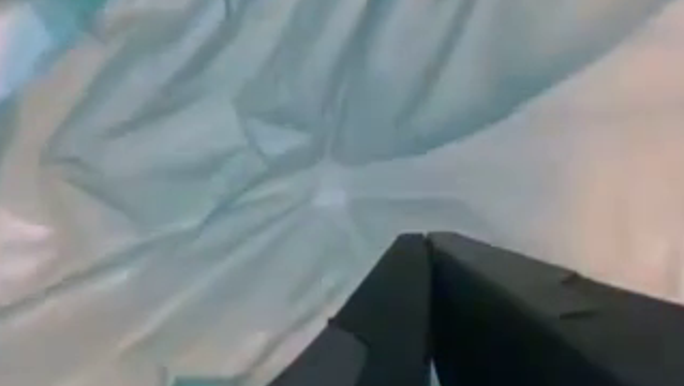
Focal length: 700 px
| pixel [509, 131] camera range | 10.1in. |
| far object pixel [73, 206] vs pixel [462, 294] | Pixel [73, 206]. |
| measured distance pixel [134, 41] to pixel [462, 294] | 6.7in. |
